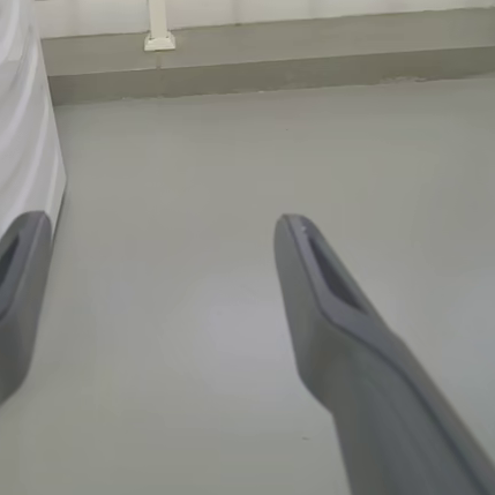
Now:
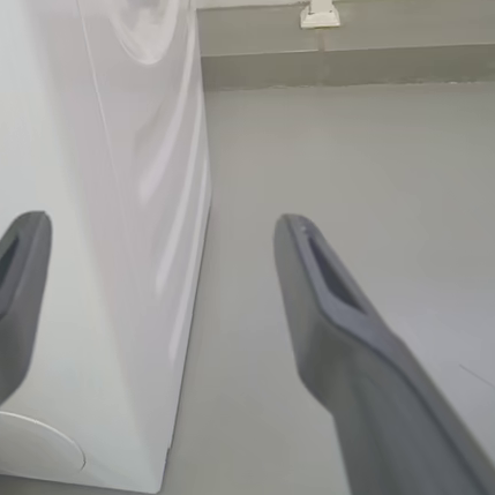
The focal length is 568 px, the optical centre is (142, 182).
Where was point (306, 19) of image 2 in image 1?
[148, 43]
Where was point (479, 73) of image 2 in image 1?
[282, 84]
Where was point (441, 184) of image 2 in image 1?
[244, 166]
